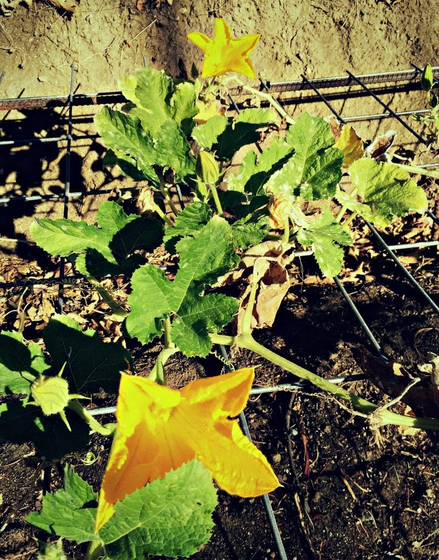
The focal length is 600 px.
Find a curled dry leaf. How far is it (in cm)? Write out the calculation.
Pixel: (266, 278)
Edges: (252, 328), (273, 240)
Size in pixels = √((273 - 252)² + (328 - 240)²) = 90 px
True size ≈ 10.8 cm
Distance from the camera = focal length · true size / size in pixels = 600 · 10.8 / 90 = 72.0 cm
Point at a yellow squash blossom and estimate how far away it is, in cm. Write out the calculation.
Pixel: (183, 437)
Edges: (112, 448), (240, 428)
Size in pixels = √((240 - 112)² + (448 - 428)²) = 130 px
True size ≈ 10.5 cm
Distance from the camera = focal length · true size / size in pixels = 600 · 10.5 / 130 = 48.5 cm
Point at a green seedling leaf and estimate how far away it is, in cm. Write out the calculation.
Pixel: (185, 292)
Edges: (145, 342), (229, 226)
Size in pixels = √((229 - 145)² + (342 - 226)²) = 143 px
True size ≈ 14.2 cm
Distance from the camera = focal length · true size / size in pixels = 600 · 14.2 / 143 = 59.6 cm
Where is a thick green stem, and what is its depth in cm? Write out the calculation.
Pixel: (265, 98)
Edges: (231, 76), (295, 121)
Size in pixels = √((295 - 231)² + (121 - 76)²) = 78 px
True size ≈ 11.6 cm
Distance from the camera = focal length · true size / size in pixels = 600 · 11.6 / 78 = 89.2 cm
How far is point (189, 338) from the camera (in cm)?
58.5
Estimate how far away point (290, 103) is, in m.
1.15
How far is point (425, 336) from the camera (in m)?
0.84
